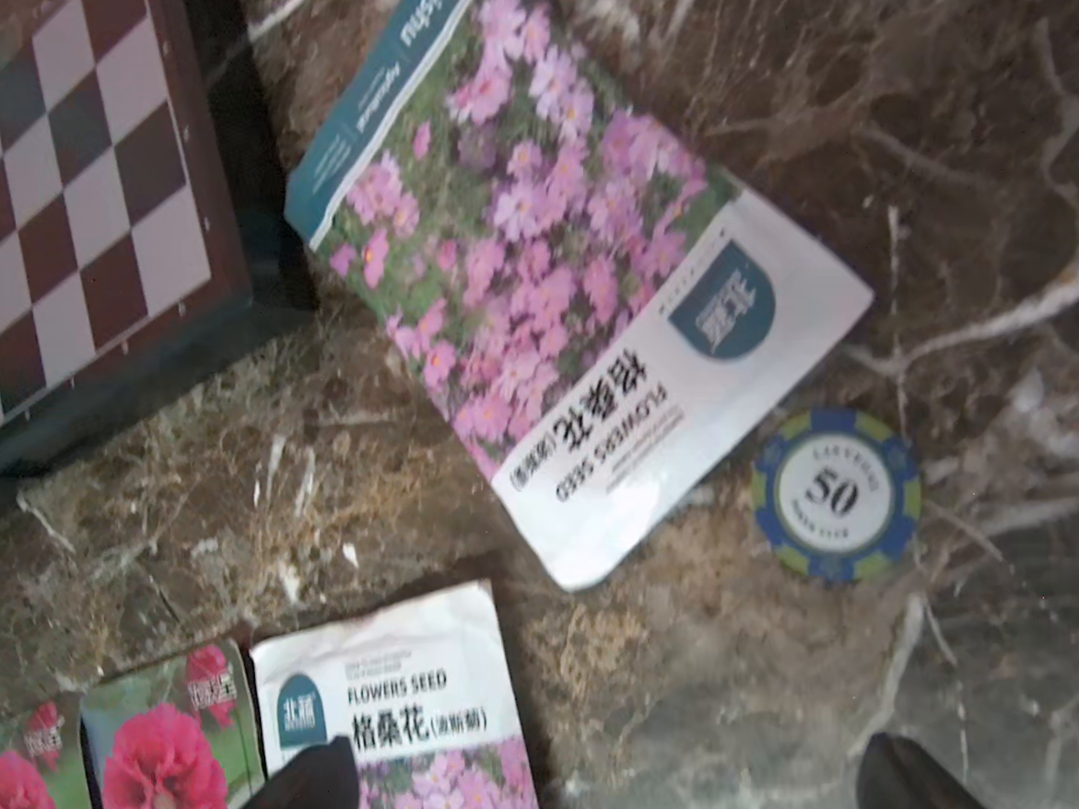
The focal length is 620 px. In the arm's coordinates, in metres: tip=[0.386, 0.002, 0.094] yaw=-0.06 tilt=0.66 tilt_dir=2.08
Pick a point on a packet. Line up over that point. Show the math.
Packet: pixel (393, 681)
Spot straight below the gripper: (712, 646)
Offset right in the picture ~ -0.100 m
Offset up in the picture ~ -0.018 m
Picture right, in the arm's axes = (cos(yaw), sin(yaw)) = (cos(-0.06), sin(-0.06)) = (0.998, -0.060)
Picture up, in the arm's axes = (-sin(yaw), cos(yaw)) = (0.060, 0.998)
Move = offset right * picture right + offset up * picture up = -0.100 * (0.998, -0.060) + (-0.018) * (0.060, 0.998) = (-0.101, -0.012) m
Goal = tip + move = (0.386, 0.002) + (-0.101, -0.012) = (0.285, -0.010) m
Distance to move = sqrt((-0.101)**2 + (-0.012)**2) = 0.102 m
Lined up already (within 0.02 m)? 0.102 >= 0.02, so no
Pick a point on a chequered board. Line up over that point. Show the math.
Chequered board: pixel (30, 248)
Spot straight below the gripper: (712, 646)
Offset right in the picture ~ -0.260 m
Offset up in the picture ~ 0.124 m
Picture right, in the arm's axes = (cos(yaw), sin(yaw)) = (cos(-0.06), sin(-0.06)) = (0.998, -0.060)
Picture up, in the arm's axes = (-sin(yaw), cos(yaw)) = (0.060, 0.998)
Move = offset right * picture right + offset up * picture up = -0.260 * (0.998, -0.060) + 0.124 * (0.060, 0.998) = (-0.252, 0.139) m
Goal = tip + move = (0.386, 0.002) + (-0.252, 0.139) = (0.134, 0.141) m
Distance to move = sqrt((-0.252)**2 + 0.139**2) = 0.288 m
Lined up already (within 0.02 m)? 0.288 >= 0.02, so no
